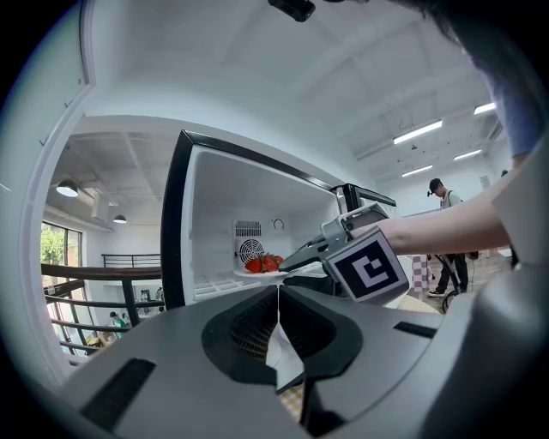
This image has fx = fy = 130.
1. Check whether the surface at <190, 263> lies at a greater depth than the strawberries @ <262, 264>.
no
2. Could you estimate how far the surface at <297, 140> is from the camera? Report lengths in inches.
68.6 in from the camera.
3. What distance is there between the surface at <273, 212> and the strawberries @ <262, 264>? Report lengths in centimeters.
~21.7 cm
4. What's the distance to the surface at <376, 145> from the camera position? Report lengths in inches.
Depth: 118.9 in.
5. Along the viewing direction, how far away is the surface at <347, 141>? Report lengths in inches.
Around 118.5 in.
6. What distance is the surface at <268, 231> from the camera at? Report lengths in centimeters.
Roughly 44.8 cm.
